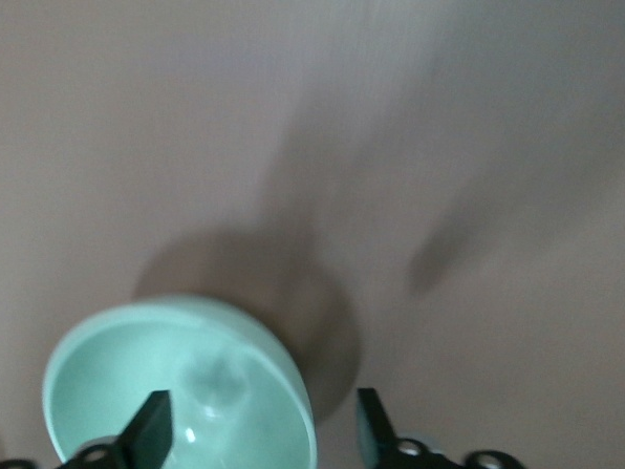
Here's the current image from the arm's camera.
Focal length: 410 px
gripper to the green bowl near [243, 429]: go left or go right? left
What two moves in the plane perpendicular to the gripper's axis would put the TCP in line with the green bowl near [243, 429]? 1.6 centimeters to the left; 4.7 centimeters down
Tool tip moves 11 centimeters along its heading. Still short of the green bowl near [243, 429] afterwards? no
